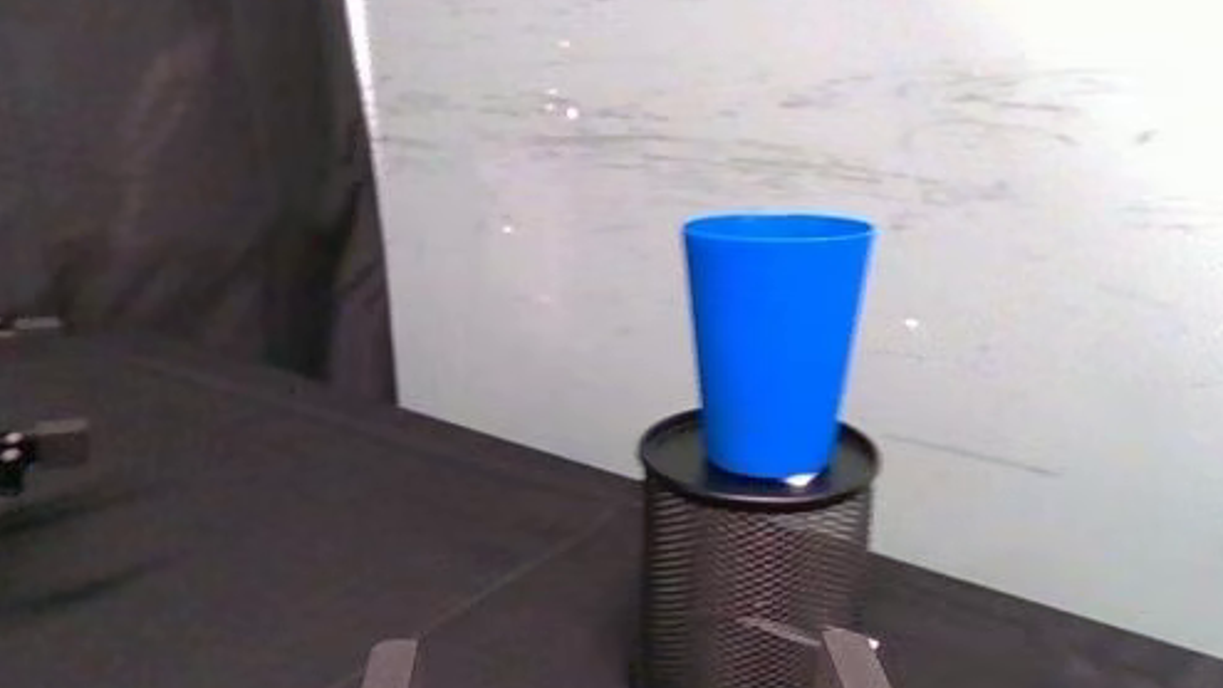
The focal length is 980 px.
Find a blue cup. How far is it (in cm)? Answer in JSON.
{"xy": [778, 278], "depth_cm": 29.9}
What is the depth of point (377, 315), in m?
1.131
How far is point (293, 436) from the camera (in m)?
0.634
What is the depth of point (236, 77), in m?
0.947
